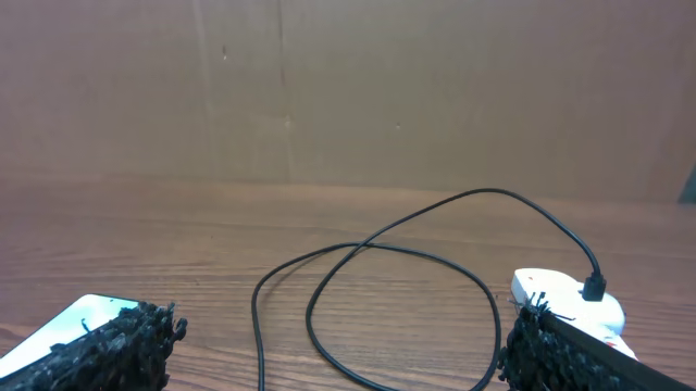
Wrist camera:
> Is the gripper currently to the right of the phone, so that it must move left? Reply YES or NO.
YES
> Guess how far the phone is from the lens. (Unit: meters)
0.352 metres
